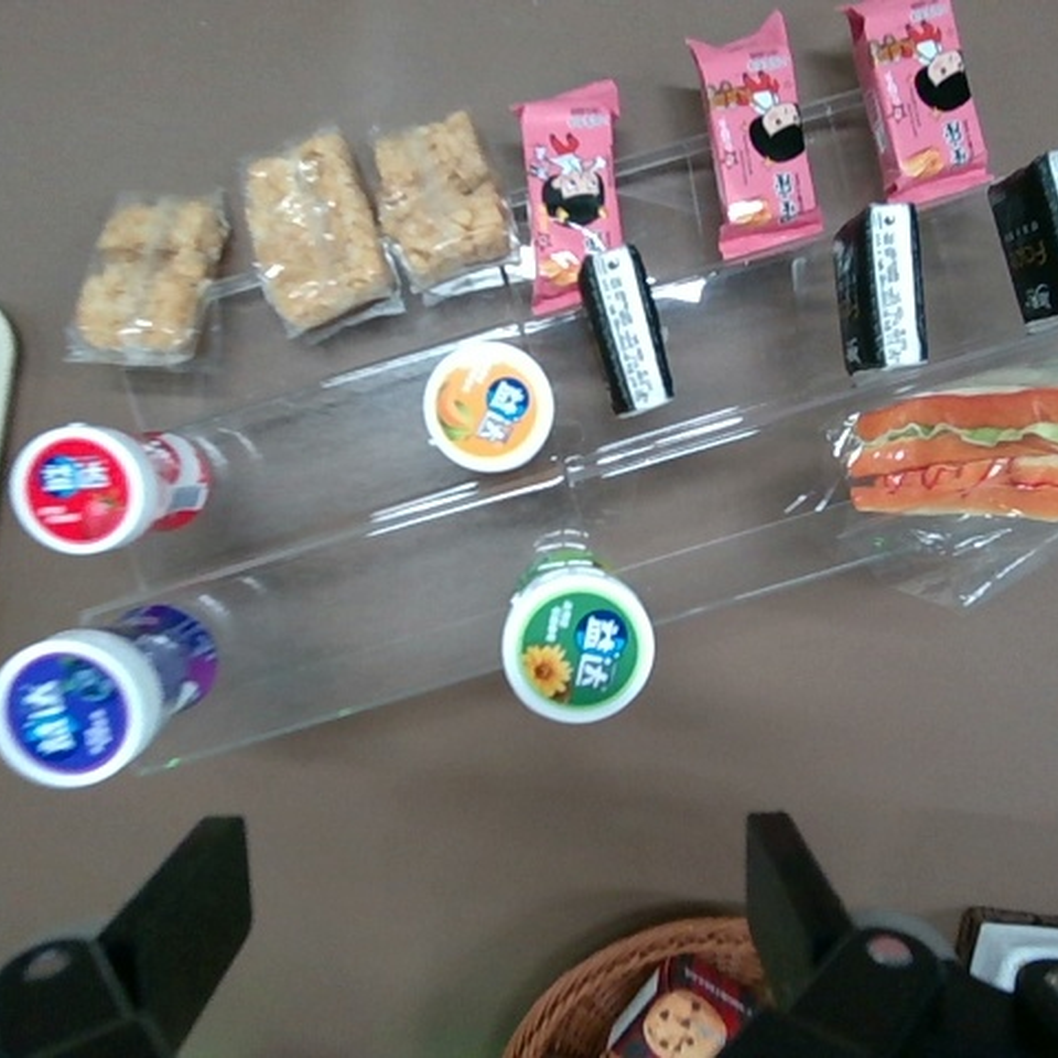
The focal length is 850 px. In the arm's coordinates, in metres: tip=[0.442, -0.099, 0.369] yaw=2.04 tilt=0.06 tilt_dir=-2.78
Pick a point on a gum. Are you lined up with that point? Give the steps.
Gum: pixel (580, 640)
Going straight down, the gripper lands at: (531, 649)
Offset right in the image ~ 0.018 m
Offset up in the image ~ 0.003 m
Image right, in the arm's axes = (cos(yaw), sin(yaw)) = (cos(2.04), sin(2.04)) = (-0.452, 0.892)
Image up, in the arm's axes = (-sin(yaw), cos(yaw)) = (-0.892, -0.452)
Move = offset right * image right + offset up * image up = 0.018 * (-0.452, 0.892) + 0.003 * (-0.892, -0.452) = (-0.011, 0.015) m
Goal = tip + move = (0.442, -0.099) + (-0.011, 0.015) = (0.431, -0.084) m
Distance to move = sqrt((-0.011)**2 + 0.015**2) = 0.019 m
Lined up (within 0.02 m)? 0.019 < 0.02, so yes
